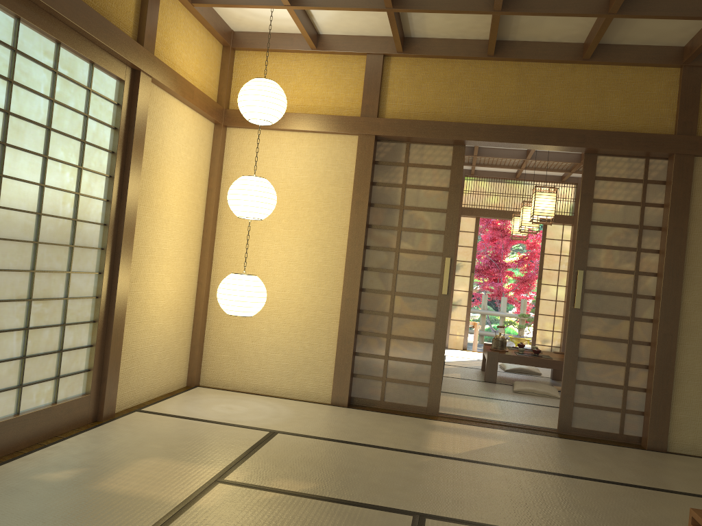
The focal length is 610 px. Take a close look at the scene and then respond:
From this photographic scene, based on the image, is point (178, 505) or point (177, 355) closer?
point (178, 505)

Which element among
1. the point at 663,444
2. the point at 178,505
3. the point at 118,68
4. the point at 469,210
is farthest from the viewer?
the point at 469,210

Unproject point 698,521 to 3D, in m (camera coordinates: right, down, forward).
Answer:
(1.65, 1.23, 2.88)

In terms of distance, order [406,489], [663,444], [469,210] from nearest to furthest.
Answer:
[406,489]
[663,444]
[469,210]

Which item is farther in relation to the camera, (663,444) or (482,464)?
(663,444)

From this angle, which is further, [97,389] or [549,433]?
[549,433]

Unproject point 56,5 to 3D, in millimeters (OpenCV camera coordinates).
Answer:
(-1455, -1272, 3004)

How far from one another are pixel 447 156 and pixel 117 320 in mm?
2854

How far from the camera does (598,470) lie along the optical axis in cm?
382

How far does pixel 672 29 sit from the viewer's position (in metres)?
4.30

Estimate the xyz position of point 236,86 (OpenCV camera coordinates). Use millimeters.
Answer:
(-989, -1520, 5234)

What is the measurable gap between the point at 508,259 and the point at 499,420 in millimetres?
11653

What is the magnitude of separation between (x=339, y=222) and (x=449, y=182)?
3.17 ft

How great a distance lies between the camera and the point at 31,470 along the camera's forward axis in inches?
113

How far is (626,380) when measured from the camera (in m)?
4.73

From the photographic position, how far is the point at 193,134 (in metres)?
4.79

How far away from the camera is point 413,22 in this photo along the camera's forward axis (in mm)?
4631

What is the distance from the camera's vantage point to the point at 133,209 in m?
3.93

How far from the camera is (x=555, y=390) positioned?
6409 millimetres

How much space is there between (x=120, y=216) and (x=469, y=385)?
4.20 meters

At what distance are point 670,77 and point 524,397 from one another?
3256 mm

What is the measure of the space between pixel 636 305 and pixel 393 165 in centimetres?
223

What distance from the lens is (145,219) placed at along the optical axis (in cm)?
419
